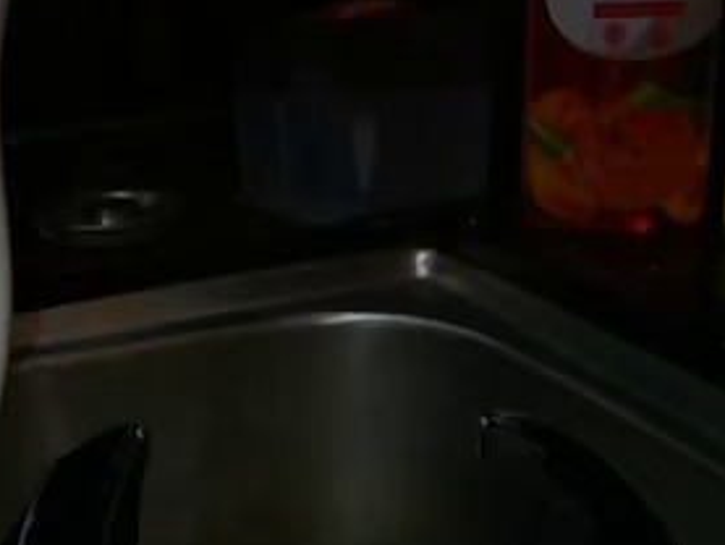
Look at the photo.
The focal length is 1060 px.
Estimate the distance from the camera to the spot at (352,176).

Roughly 56.0 cm.

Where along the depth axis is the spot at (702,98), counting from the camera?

Roughly 50.5 cm.

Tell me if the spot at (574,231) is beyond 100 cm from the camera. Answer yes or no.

No.

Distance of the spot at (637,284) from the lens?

Roughly 46.5 cm.

